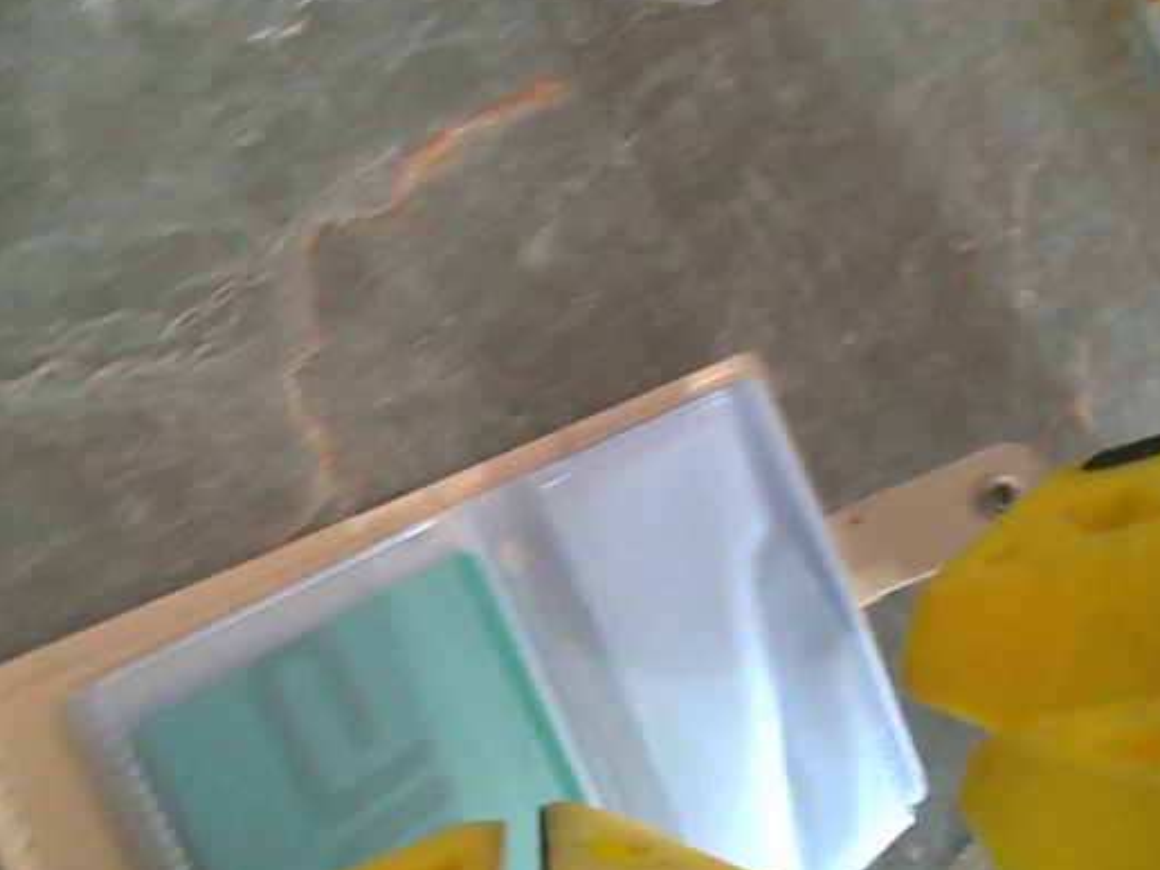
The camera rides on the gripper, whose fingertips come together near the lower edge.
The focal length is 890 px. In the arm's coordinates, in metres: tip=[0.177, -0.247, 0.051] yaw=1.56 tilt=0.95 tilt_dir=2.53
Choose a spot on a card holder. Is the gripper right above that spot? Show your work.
Card holder: pixel (718, 603)
Spot straight below the gripper: (384, 839)
Gap right in the image ≈ 0.071 m
Gap up in the image ≈ 0.040 m
Image right, in the arm's axes = (cos(yaw), sin(yaw)) = (cos(1.56), sin(1.56)) = (0.011, 1.000)
Image up, in the arm's axes = (-sin(yaw), cos(yaw)) = (-1.000, 0.011)
Move = gap right × image right + gap up × image up = 0.071 × (0.011, 1.000) + 0.040 × (-1.000, 0.011) = (-0.039, 0.071) m
New position = tip + move = (0.177, -0.247) + (-0.039, 0.071) = (0.138, -0.176) m
Distance to move = √((-0.039)² + 0.071²) = 0.081 m
Lined up (within 0.02 m)? 0.081 ≥ 0.02, so no
